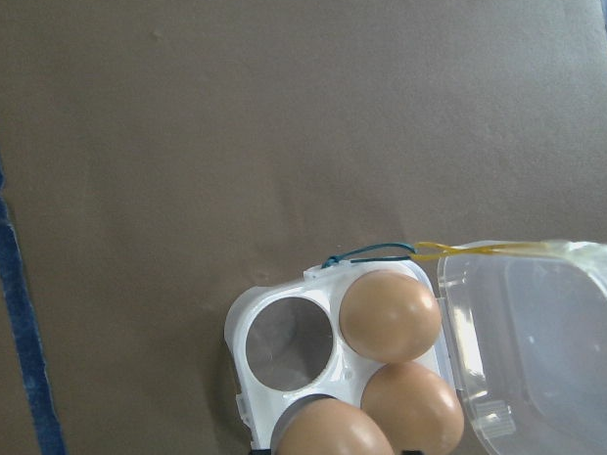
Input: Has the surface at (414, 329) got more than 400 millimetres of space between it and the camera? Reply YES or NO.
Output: NO
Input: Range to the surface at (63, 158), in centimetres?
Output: 21 centimetres
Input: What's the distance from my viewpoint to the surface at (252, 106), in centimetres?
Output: 24 centimetres
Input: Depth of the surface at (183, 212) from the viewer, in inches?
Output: 9 inches
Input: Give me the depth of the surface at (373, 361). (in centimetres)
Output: 22 centimetres
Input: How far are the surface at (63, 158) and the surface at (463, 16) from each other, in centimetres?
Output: 24 centimetres
